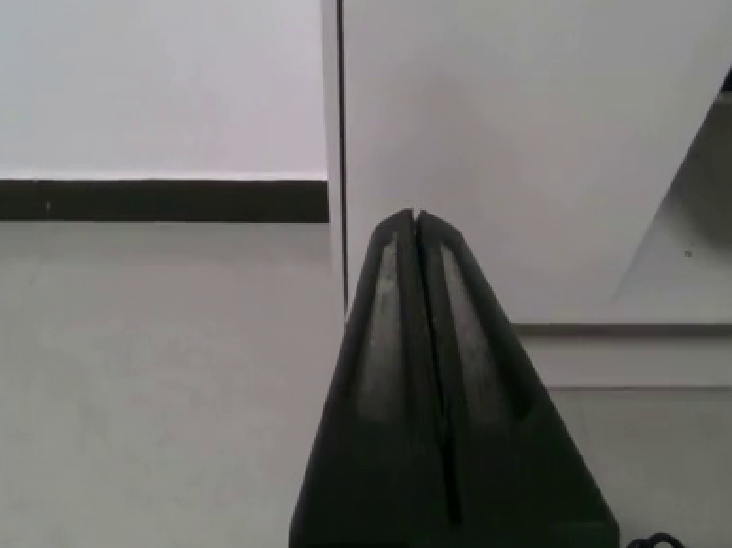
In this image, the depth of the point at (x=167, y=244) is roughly 28.2 in.
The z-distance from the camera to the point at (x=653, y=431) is 23.8 in.
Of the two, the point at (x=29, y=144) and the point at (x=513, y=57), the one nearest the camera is the point at (x=513, y=57).
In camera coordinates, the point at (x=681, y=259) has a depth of 21.9 in.
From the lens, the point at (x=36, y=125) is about 25.3 in away.
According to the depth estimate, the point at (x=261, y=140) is 26.1 in from the camera.
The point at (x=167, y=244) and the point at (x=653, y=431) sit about 22.1 in from each other.
